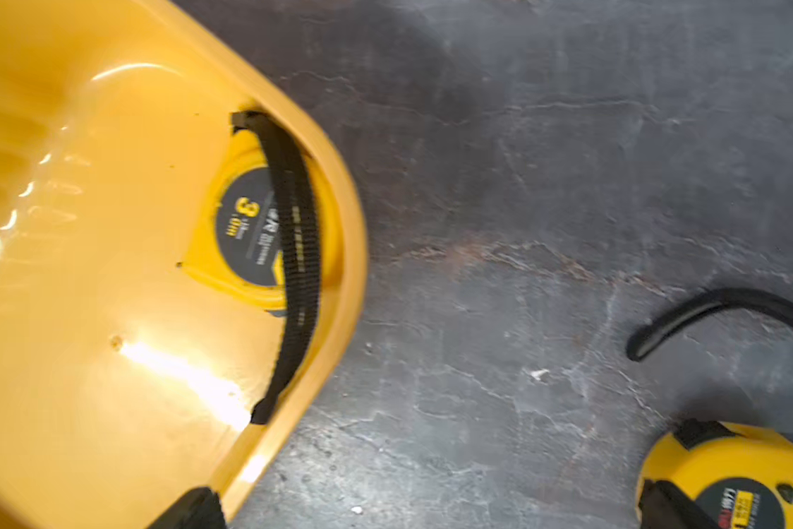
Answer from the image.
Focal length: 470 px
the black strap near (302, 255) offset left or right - 0.041 metres left
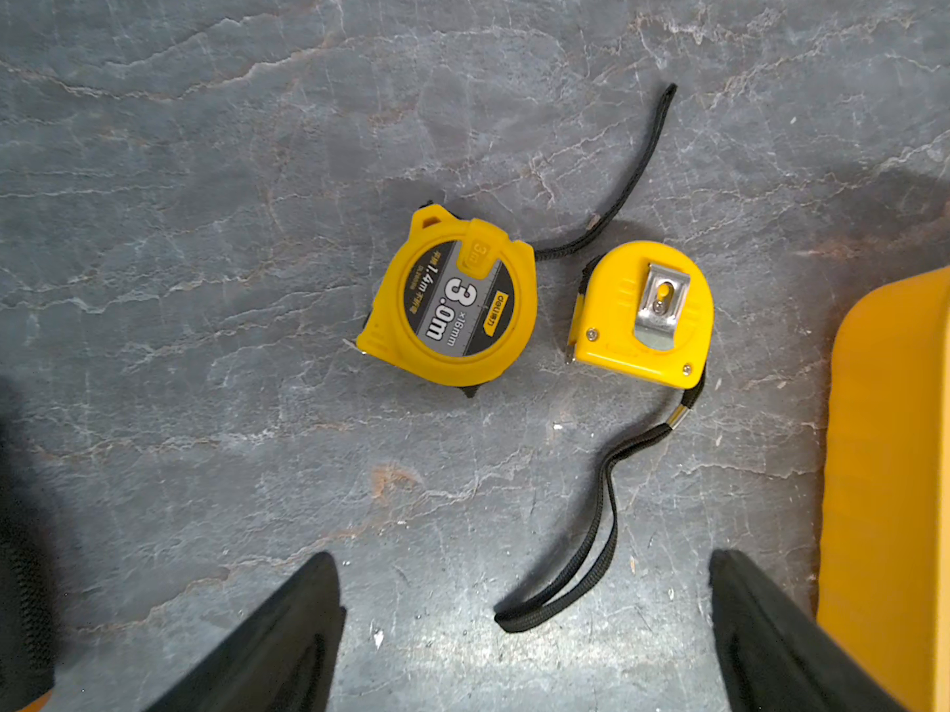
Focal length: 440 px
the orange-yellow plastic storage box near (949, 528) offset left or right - 0.144 metres right
